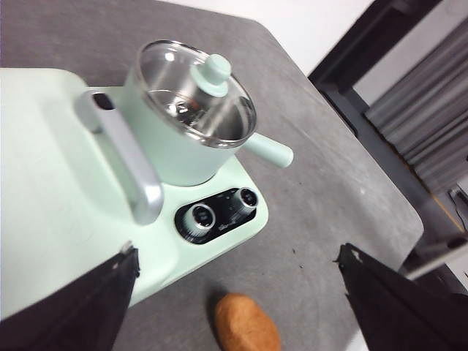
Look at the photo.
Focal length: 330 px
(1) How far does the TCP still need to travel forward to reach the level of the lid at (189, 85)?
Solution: 0.285 m
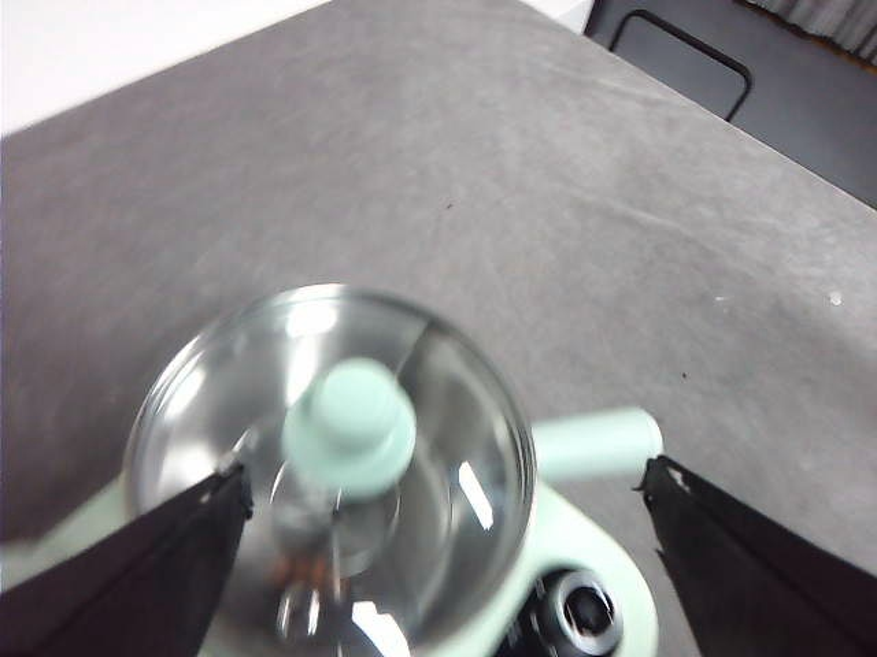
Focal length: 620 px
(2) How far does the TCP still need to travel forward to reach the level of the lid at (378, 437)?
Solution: 0.089 m
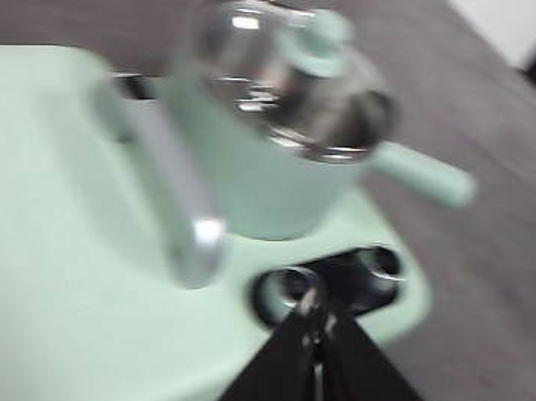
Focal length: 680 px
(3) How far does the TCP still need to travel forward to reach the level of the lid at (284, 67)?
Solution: 0.333 m
